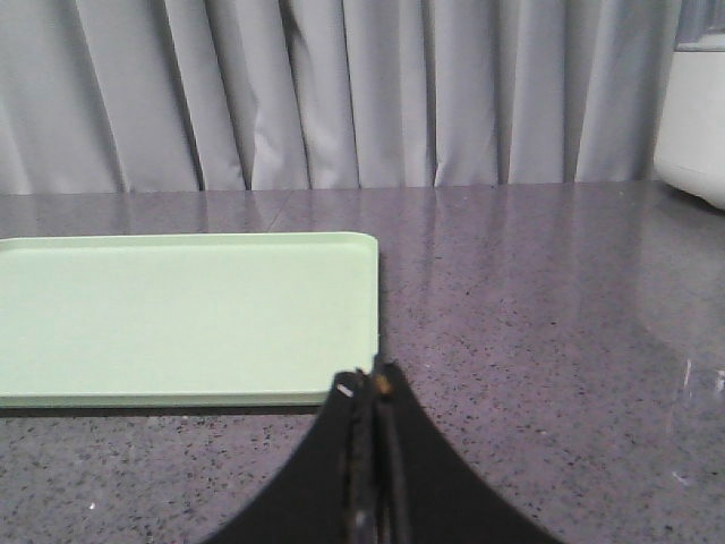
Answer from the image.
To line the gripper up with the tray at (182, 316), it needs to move 12.9 cm to the left.
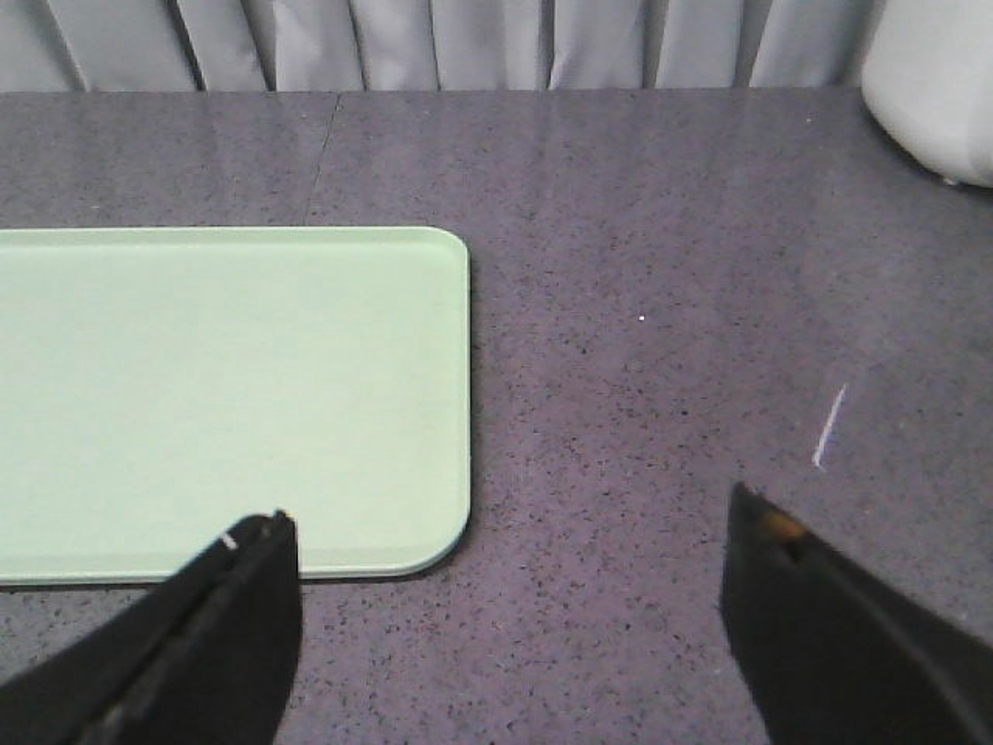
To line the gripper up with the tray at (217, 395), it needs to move 15.5 cm to the left.
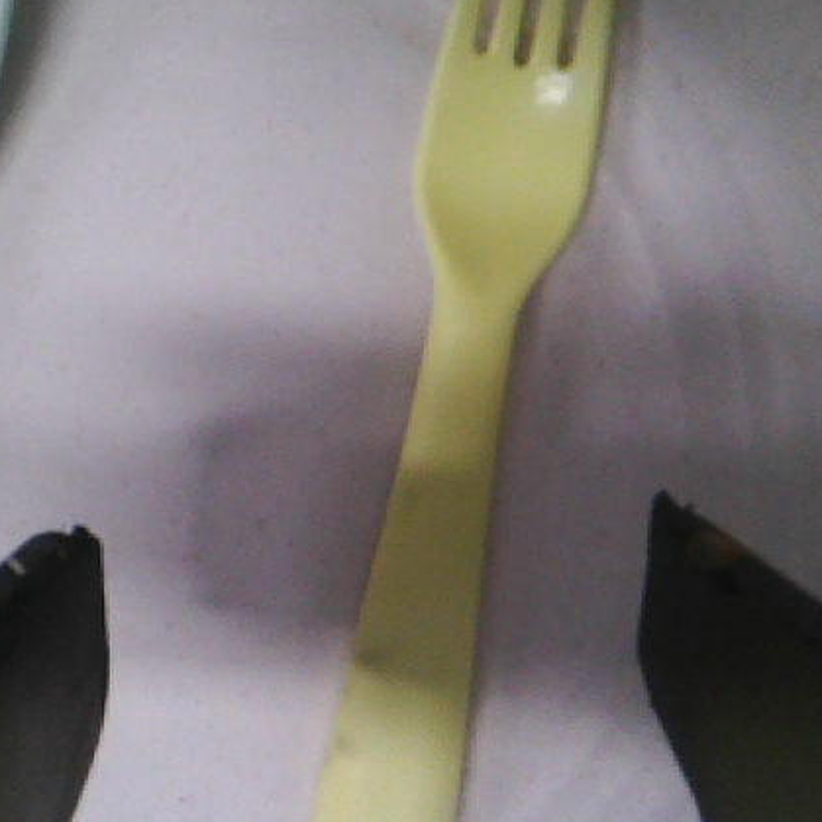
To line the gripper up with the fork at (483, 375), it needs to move 1.6 cm to the right.
